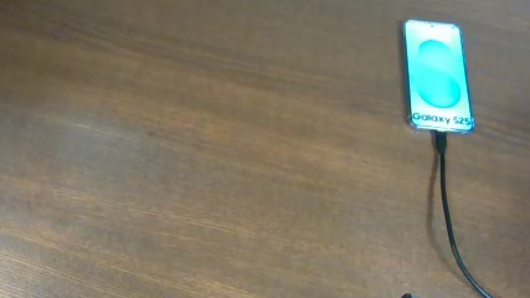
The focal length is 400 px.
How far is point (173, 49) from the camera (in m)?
0.469
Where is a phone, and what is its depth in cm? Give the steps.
Pixel: (440, 101)
Endpoints: (407, 78), (465, 74)
Size in the image = √((465 - 407)² + (78 - 74)²) = 58 px
True size ≈ 7.1 cm
Depth = focal length × true size / size in the image = 400 × 7.1 / 58 = 49.0 cm
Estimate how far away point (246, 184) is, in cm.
41.7
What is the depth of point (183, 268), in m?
0.386
